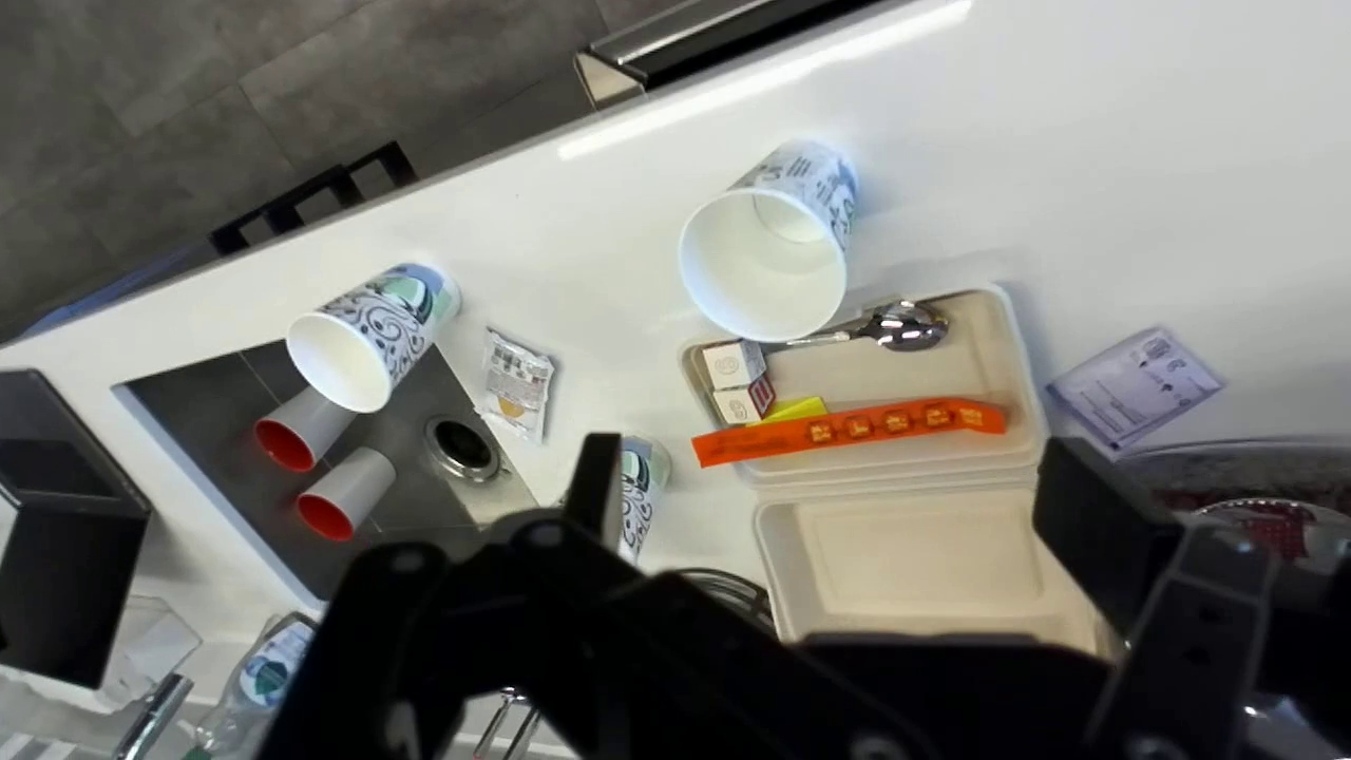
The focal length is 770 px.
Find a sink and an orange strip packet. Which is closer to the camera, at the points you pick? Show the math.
Sink: at (212, 391), depth ≈ 100.9 cm
Orange strip packet: at (866, 428), depth ≈ 54.4 cm
Comparison: 54.4 < 100.9
Answer: orange strip packet
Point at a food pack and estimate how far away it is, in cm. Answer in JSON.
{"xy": [917, 555], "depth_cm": 60.2}
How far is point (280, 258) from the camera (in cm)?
68.8
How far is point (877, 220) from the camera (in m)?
0.47
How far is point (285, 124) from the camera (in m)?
1.75
